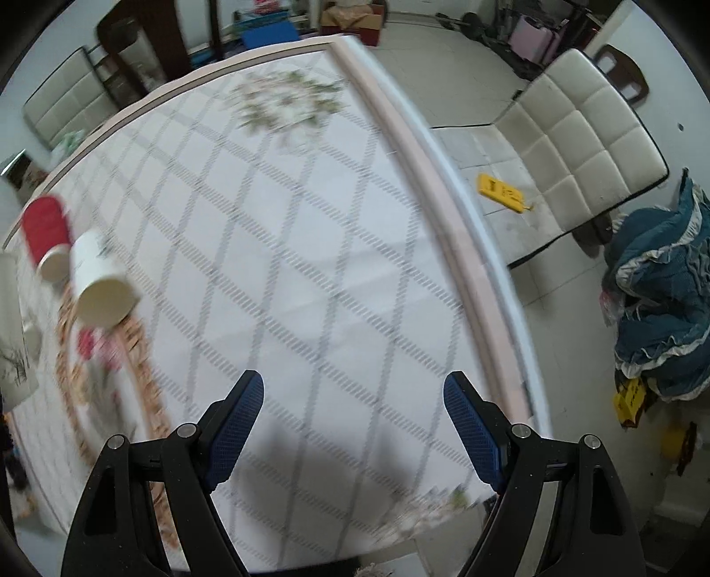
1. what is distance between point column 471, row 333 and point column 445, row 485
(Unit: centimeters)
My estimate is 15.8 centimeters.
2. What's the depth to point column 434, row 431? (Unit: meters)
0.226 meters, roughly.
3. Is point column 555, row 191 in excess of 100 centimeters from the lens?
Nope
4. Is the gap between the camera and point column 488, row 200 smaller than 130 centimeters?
Yep
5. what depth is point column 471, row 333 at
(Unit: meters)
Around 0.242 meters.
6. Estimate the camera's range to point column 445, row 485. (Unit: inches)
Roughly 8.6 inches from the viewpoint.
